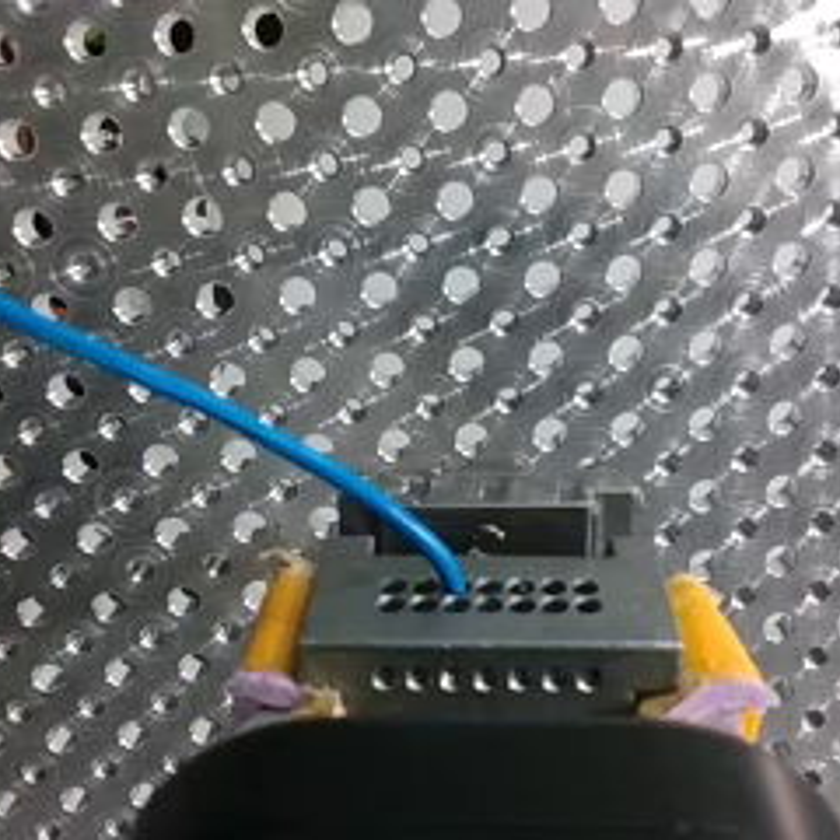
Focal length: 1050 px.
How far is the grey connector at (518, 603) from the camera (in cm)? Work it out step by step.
Real size ≈ 4.5 cm
Edges: (309, 603), (666, 603)
Size in the image = 666 − 309 = 357 px
Distance = focal length × real size / size in the image = 1050 × 4.5 / 357 = 13.2 cm
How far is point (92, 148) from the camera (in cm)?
24.5
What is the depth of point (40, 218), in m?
0.256
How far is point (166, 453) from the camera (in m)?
0.270
